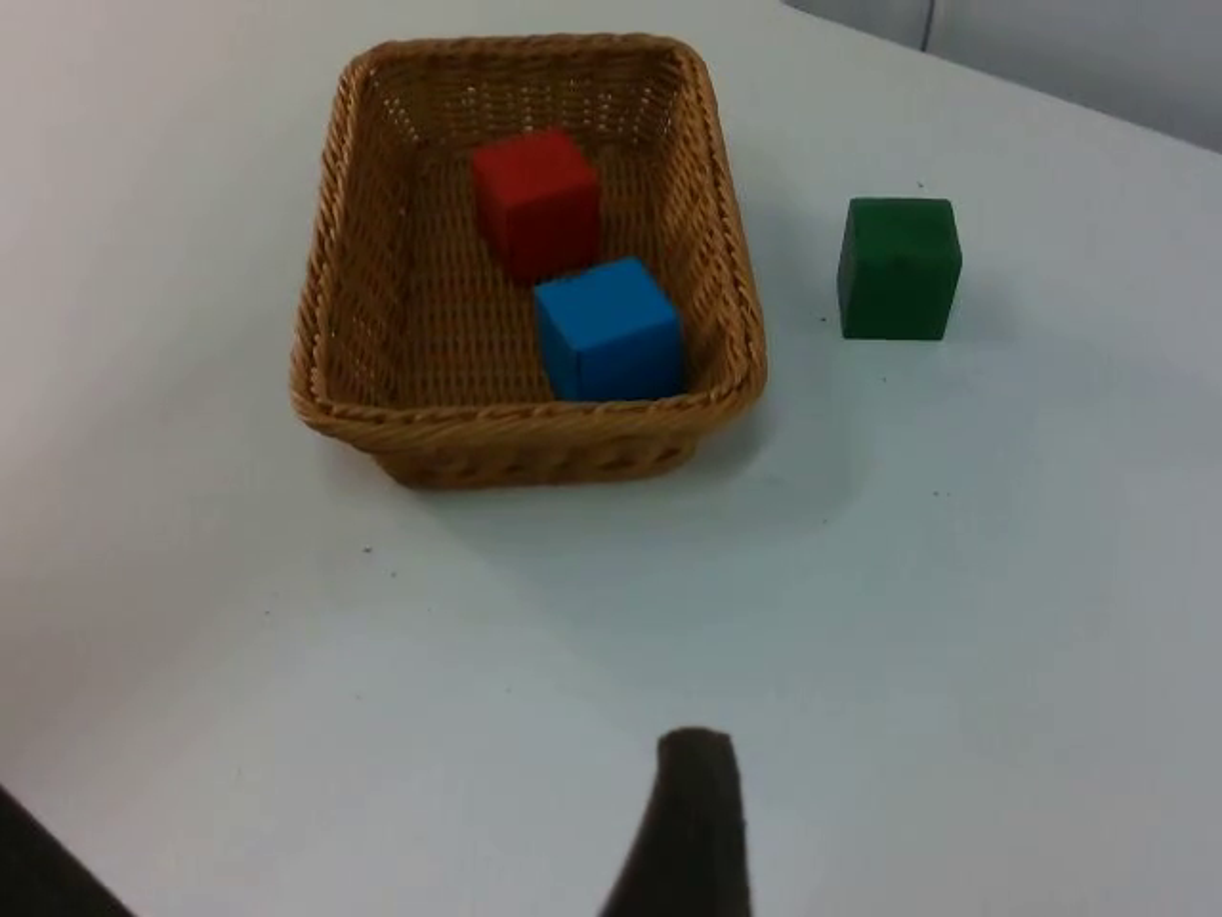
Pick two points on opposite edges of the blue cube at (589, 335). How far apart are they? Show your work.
True span ≈ 6.4 cm
Edges: (540, 342), (678, 323)
Span in the image = sqrt((678 - 540)^2 + (342 - 323)^2) = 139 px
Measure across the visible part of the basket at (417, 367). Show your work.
True span ≈ 19.4 cm
Edges: (310, 267), (747, 254)
Span in the image = sqrt((747 - 310)^2 + (267 - 254)^2) = 437 px
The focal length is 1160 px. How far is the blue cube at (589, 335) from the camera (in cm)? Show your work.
Depth = focal length * true span / span in the image = 1160 * 6.4 / 139 = 53.4 cm
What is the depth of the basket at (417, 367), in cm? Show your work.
Depth = focal length * true span / span in the image = 1160 * 19.4 / 437 = 51.5 cm
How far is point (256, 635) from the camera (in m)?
0.47
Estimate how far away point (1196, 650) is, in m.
0.46
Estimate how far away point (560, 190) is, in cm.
55.9
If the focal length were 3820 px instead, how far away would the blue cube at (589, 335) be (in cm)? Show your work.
Depth = focal length * true span / span in the image = 3820 * 6.4 / 139 = 175.9 cm
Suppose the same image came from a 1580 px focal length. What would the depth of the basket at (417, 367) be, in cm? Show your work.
Depth = focal length * true span / span in the image = 1580 * 19.4 / 437 = 70.1 cm
